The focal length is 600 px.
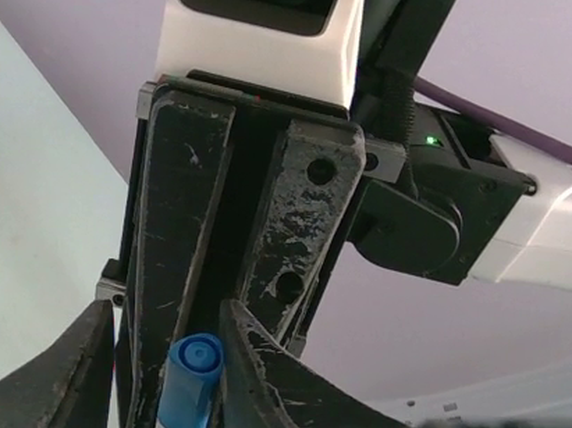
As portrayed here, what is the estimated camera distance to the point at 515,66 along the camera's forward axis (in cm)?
62.6

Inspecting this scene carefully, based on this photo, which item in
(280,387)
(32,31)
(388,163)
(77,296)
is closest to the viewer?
(280,387)

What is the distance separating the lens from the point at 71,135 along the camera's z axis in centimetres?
58.3

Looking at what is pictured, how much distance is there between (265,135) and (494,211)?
0.454ft

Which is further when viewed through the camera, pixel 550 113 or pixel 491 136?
pixel 550 113

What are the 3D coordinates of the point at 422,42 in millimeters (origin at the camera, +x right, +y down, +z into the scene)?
(50, -65, 243)

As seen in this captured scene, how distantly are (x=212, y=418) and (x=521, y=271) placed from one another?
0.19 metres

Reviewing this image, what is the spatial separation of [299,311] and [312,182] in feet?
0.17

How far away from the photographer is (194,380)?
13.0 centimetres

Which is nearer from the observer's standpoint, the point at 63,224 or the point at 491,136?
the point at 491,136

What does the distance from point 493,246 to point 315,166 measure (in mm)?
150

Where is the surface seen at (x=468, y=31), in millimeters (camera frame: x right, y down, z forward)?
(167, -172, 613)

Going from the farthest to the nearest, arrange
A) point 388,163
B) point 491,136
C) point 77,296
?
point 77,296 > point 491,136 > point 388,163

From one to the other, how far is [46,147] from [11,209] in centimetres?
10.3

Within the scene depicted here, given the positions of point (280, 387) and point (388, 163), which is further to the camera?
point (388, 163)

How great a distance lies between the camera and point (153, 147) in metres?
0.16

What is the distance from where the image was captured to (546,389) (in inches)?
15.91

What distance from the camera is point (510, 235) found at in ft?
0.92

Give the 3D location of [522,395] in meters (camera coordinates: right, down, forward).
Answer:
(0.147, 0.116, 0.408)

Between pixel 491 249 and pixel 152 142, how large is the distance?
18.1 centimetres

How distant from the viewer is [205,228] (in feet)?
0.54

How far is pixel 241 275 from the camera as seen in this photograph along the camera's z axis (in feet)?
0.55

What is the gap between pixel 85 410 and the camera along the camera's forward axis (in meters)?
0.09
